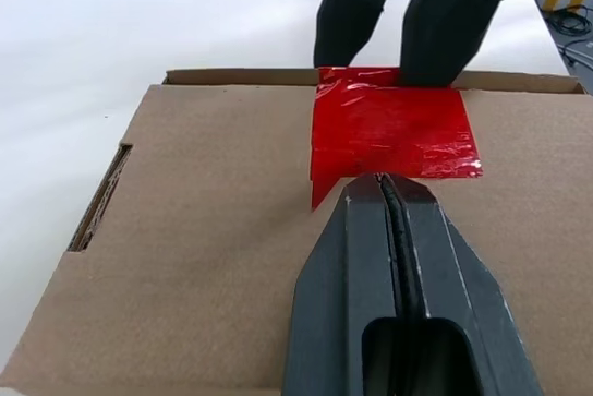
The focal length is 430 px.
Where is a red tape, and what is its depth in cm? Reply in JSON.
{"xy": [374, 127], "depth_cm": 13.1}
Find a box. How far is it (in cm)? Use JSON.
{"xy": [160, 319], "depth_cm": 8.9}
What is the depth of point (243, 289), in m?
0.093
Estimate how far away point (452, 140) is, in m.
0.127
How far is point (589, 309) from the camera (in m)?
0.091
